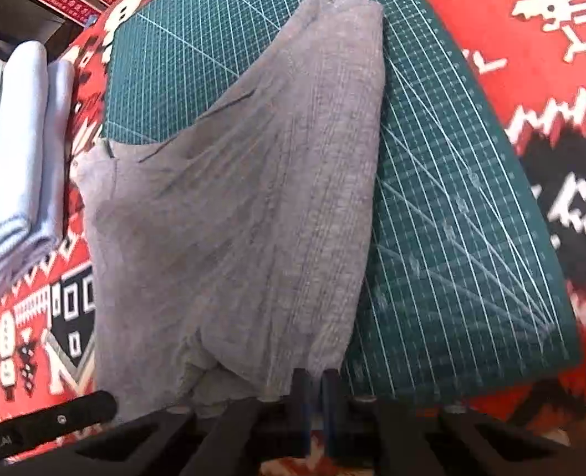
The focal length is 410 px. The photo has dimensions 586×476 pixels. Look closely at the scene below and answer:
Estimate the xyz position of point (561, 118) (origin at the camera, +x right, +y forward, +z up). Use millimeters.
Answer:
(130, 165, 62)

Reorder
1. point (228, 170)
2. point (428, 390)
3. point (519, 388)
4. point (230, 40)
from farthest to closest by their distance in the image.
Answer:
point (230, 40)
point (228, 170)
point (428, 390)
point (519, 388)

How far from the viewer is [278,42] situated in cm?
25.8

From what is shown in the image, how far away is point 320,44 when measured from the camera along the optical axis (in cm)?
22.4

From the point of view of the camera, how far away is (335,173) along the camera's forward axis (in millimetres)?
194

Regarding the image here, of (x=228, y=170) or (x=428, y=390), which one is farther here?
(x=228, y=170)

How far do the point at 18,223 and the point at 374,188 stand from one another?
0.316 meters

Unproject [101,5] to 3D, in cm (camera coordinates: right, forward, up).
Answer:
(-89.7, 155.5, 110.9)

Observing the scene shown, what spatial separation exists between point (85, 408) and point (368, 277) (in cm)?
18.1

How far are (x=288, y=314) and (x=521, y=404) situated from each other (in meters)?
0.110

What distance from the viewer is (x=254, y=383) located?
0.590 feet

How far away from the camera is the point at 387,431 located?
74 mm

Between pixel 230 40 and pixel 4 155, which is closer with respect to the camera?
pixel 230 40

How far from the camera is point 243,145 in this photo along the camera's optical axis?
0.236 m

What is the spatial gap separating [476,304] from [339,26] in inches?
6.80

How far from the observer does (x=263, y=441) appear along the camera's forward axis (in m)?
0.082

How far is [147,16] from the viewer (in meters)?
0.393

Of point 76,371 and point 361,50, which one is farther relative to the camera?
point 76,371

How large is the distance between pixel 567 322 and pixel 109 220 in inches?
11.65

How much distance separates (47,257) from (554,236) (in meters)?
0.429

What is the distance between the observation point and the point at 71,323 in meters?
0.325

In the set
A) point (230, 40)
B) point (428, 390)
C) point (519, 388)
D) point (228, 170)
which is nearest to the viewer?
point (519, 388)

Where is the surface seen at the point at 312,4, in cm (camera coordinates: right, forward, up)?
(1.1, 24.8, 16.0)
